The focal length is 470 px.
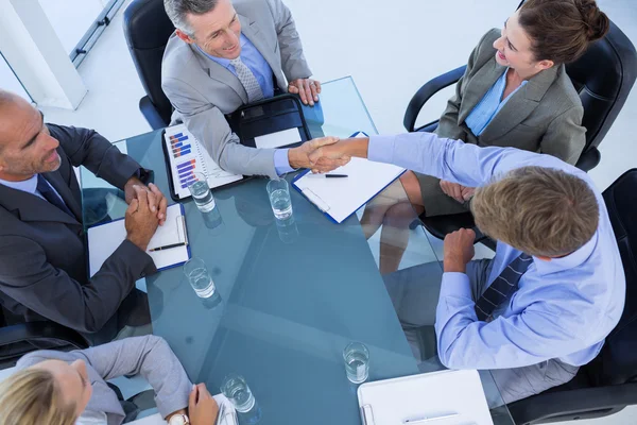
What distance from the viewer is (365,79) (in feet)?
11.2

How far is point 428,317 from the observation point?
1436mm

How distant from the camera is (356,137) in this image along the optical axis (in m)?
1.76

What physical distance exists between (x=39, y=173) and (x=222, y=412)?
107 centimetres

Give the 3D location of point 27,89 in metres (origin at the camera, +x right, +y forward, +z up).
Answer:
(-2.07, 3.33, 0.87)

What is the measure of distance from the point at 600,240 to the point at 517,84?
858mm

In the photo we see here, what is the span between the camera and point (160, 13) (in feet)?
6.52

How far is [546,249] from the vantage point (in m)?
1.11

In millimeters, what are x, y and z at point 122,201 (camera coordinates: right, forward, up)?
(-760, 1819, 43)

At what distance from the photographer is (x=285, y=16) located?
2111 mm

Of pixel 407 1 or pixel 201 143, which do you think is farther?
pixel 407 1

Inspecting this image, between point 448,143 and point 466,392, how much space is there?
2.68ft

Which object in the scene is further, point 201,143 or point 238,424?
point 201,143

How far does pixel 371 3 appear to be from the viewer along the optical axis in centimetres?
396

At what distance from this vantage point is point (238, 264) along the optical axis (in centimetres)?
158

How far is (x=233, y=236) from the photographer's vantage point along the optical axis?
65.1 inches

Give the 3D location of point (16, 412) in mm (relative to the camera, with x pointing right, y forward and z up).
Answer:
(-633, 981, -419)

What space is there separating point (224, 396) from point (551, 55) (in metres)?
1.50

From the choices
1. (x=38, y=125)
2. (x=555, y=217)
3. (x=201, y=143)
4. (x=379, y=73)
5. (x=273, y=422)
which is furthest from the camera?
(x=379, y=73)

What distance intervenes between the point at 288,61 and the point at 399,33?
5.89 feet

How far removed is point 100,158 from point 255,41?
2.57 ft

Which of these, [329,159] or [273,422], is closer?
[273,422]

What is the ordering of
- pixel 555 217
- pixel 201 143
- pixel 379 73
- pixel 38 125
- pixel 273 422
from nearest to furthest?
pixel 555 217 < pixel 273 422 < pixel 38 125 < pixel 201 143 < pixel 379 73
